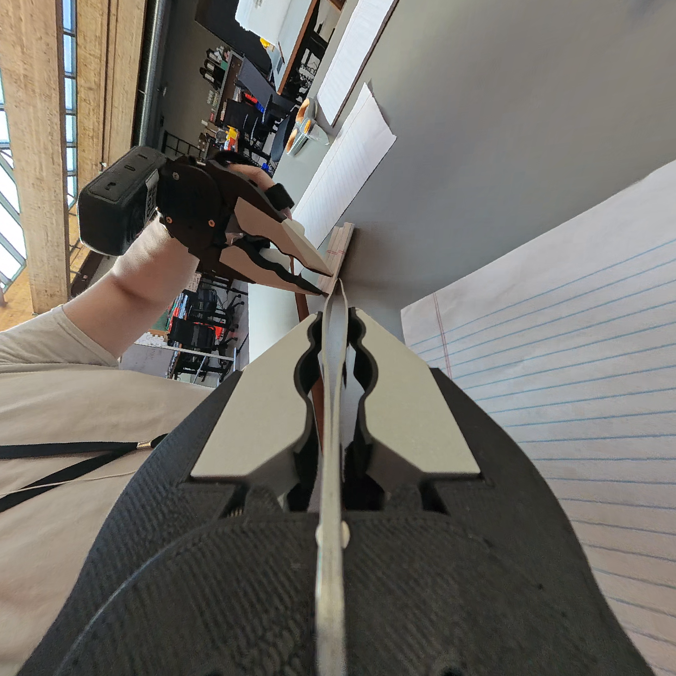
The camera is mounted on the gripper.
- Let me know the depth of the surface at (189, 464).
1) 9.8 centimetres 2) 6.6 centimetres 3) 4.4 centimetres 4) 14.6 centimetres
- 2)
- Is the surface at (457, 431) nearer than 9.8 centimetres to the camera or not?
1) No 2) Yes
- 2)
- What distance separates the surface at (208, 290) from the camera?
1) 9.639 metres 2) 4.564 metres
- 2)
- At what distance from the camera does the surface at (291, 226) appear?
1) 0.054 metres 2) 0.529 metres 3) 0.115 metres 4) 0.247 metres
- 4)
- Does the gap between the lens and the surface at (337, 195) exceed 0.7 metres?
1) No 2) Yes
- 1)
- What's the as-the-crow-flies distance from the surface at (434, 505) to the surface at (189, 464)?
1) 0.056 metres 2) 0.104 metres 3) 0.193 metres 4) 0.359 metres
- 1)
